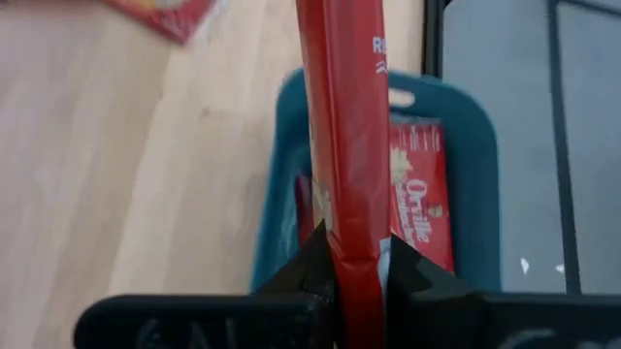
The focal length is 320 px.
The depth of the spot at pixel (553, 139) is 1.33 m.
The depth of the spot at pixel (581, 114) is 1.39 m.
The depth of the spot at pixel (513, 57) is 1.38 m.
